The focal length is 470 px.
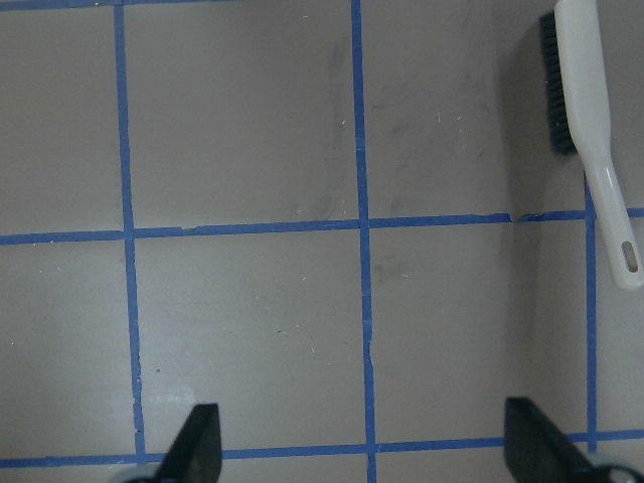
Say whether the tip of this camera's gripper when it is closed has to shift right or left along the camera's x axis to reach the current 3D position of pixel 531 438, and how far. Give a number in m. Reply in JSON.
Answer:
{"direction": "right", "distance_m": 0.044}

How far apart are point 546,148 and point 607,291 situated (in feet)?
0.540

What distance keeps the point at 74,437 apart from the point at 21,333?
4.81 inches

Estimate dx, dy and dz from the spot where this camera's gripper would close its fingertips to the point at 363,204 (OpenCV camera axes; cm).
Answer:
(2.9, -9.6, 32.6)

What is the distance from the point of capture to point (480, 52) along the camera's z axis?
18.98 inches

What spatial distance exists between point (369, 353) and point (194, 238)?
0.218 meters

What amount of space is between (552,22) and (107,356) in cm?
57.8

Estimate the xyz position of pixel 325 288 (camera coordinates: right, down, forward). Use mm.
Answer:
(1, 49, 489)

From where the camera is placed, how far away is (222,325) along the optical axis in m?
0.489

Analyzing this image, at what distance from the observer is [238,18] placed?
18.76 inches

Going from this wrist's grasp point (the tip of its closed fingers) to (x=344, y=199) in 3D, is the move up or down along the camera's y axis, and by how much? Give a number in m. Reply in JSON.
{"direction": "up", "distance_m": 0.101}

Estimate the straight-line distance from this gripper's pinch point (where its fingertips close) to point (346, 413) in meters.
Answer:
0.357

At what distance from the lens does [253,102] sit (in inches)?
18.90

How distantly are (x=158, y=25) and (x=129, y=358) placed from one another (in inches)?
13.55

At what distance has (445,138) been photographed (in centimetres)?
48.5

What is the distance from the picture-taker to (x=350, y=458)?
19.54 inches

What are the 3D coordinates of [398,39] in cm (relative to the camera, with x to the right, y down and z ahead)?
(7.7, -20.7, 48.0)

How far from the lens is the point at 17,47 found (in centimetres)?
47.3

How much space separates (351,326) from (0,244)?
37.3cm

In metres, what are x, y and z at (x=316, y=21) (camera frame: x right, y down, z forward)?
(-0.008, -0.225, 0.478)

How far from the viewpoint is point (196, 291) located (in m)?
0.487

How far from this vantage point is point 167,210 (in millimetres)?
483
